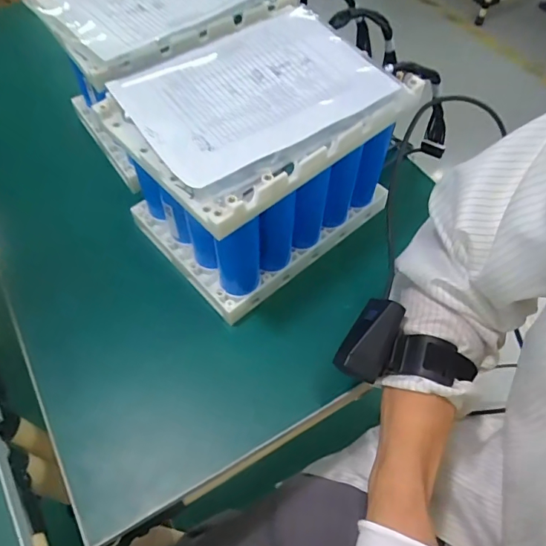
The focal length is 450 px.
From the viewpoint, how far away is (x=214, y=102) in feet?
1.265

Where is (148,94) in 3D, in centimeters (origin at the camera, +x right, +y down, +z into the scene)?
(-10.6, -15.2, 38.5)

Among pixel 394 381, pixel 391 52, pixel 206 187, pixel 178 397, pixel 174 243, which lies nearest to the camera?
pixel 206 187

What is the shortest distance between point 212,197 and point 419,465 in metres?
0.250

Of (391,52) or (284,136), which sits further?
(391,52)

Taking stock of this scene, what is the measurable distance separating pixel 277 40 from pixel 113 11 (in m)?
0.174

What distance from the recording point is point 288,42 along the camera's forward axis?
42.5 centimetres

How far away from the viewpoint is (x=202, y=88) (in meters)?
0.394

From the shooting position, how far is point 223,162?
0.349 meters

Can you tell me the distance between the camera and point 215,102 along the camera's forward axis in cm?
38.7

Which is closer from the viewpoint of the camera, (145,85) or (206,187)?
(206,187)

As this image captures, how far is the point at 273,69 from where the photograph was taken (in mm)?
408

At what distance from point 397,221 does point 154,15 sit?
34.6 centimetres

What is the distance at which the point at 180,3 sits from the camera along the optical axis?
1.545 ft

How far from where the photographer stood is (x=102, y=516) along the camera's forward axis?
0.358 m

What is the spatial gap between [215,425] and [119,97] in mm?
301

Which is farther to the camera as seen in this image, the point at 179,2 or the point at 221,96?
the point at 179,2

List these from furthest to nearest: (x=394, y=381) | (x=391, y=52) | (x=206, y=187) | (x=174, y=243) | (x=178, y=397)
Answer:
(x=391, y=52), (x=174, y=243), (x=178, y=397), (x=394, y=381), (x=206, y=187)

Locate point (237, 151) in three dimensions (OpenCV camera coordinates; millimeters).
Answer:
(-28, -95, 355)

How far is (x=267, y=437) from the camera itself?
0.413 m

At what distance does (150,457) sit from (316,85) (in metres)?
0.360

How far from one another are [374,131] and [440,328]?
0.177m

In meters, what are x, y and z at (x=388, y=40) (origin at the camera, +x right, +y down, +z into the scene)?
(0.130, -0.263, 0.517)
